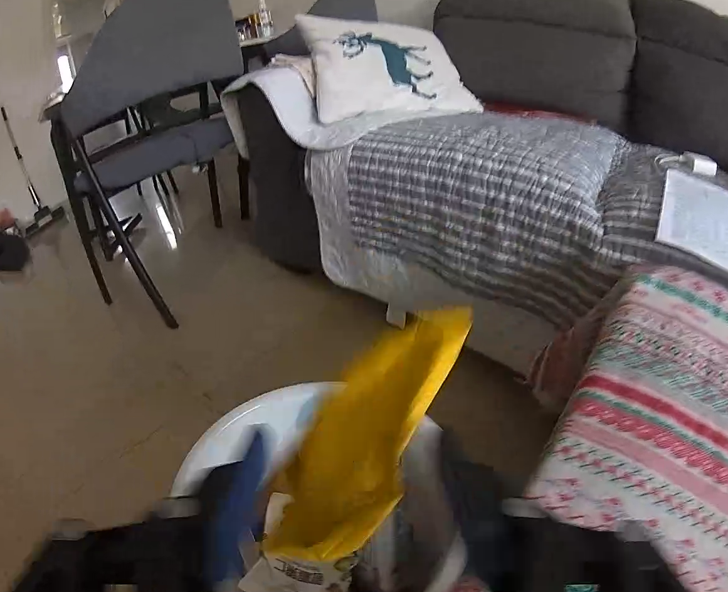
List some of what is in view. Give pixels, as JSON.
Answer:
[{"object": "striped blanket", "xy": [717, 431]}, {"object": "yellow bag", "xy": [372, 444]}]

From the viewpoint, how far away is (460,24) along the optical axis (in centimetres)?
87.5

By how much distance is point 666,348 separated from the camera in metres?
0.247

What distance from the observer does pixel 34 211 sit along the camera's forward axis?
2.203 meters

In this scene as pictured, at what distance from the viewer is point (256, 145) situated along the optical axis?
834 millimetres

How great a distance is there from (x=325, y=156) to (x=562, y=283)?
454 millimetres

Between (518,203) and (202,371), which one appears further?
(202,371)

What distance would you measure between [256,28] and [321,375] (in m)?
1.794

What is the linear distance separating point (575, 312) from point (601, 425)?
275 millimetres

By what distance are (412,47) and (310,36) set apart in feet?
0.759

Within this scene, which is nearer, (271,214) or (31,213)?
(271,214)

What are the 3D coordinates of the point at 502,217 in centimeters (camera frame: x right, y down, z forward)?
(18.5, -10.7, 49.0)

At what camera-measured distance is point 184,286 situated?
1059 millimetres

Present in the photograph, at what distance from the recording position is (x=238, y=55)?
2.589 ft

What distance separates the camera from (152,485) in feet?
1.726

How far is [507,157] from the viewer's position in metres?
0.492

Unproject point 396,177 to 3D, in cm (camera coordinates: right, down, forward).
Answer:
(5.2, -18.8, 59.1)

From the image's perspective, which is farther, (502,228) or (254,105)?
(254,105)
